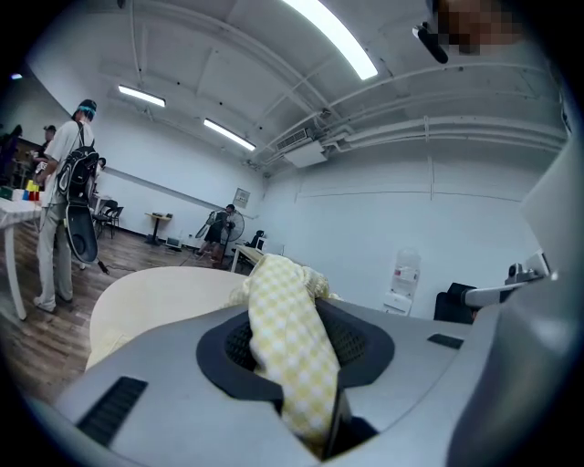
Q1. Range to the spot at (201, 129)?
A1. about 336.9 cm

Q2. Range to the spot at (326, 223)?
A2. about 283.7 cm

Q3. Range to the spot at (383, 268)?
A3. about 174.9 cm

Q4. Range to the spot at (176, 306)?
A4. about 43.5 cm

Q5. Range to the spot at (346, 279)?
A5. about 215.0 cm

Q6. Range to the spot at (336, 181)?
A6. about 293.0 cm

